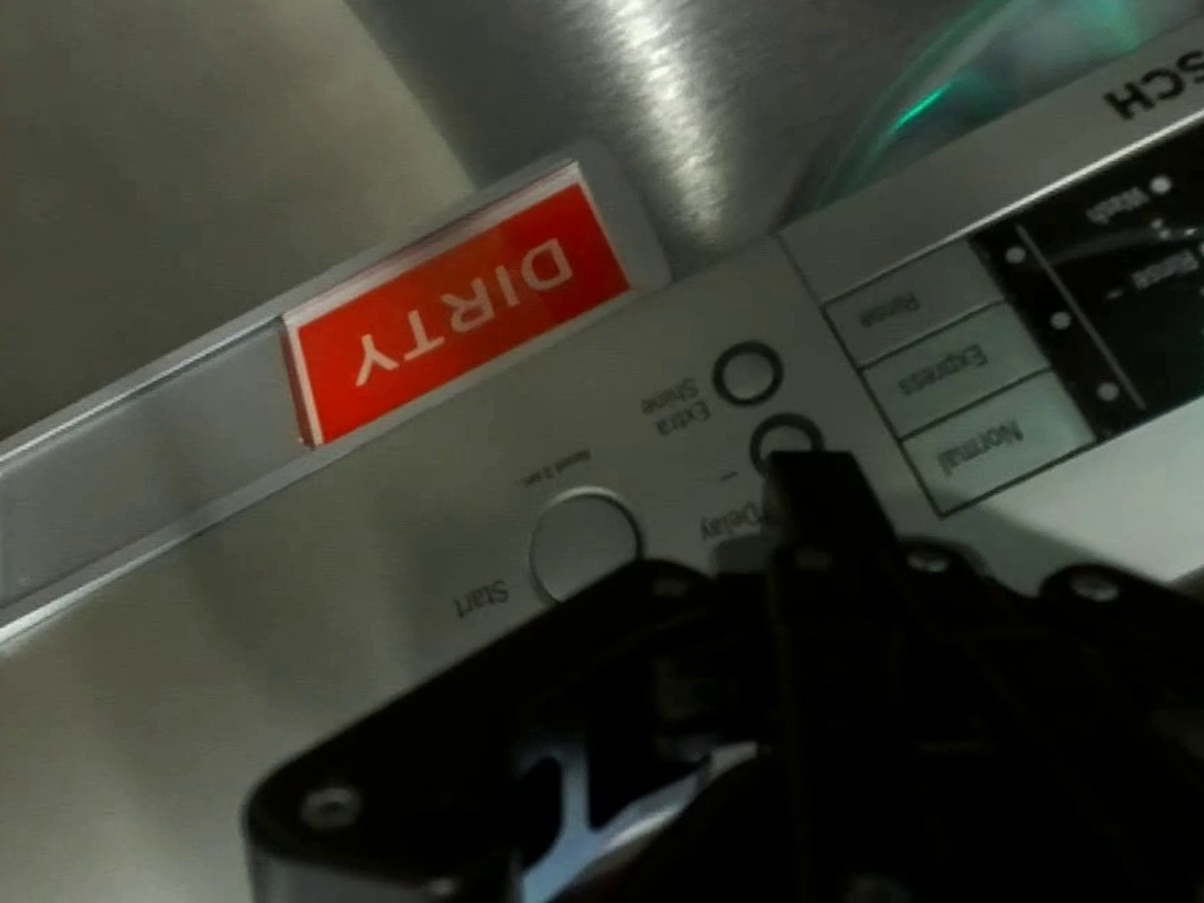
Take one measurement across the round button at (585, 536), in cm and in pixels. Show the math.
Real span ≈ 2.0 cm
Edges: (532, 566), (627, 513)
Apparent span = √((627 - 532)² + (566 - 513)²) = 109 px
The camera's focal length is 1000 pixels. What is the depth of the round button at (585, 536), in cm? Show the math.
Depth = focal length · real span / apparent span = 1000 · 2.0 / 109 = 18.3 cm
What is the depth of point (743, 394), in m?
0.186
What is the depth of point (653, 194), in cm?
23.0
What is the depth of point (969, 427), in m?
0.174
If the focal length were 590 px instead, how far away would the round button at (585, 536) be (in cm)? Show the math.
Depth = focal length · real span / apparent span = 590 · 2.0 / 109 = 10.8 cm
